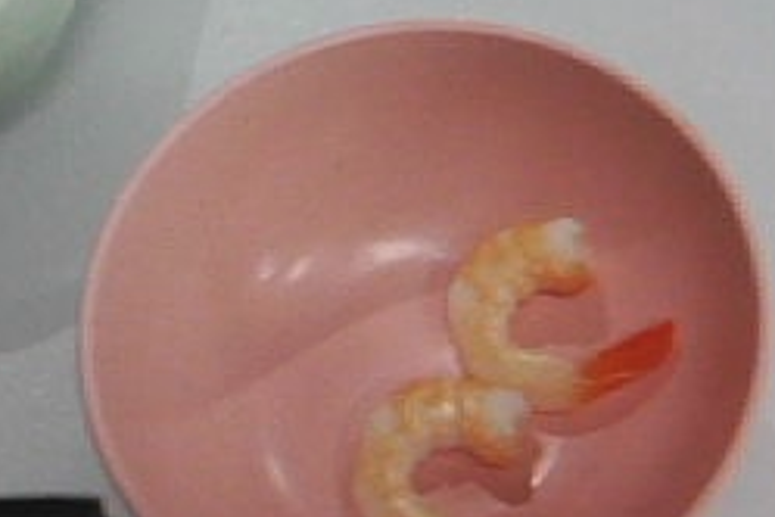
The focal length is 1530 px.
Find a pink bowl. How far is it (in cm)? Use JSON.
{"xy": [275, 256], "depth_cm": 34.1}
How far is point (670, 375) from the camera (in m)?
0.328
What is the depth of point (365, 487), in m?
0.326
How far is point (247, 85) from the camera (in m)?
0.325
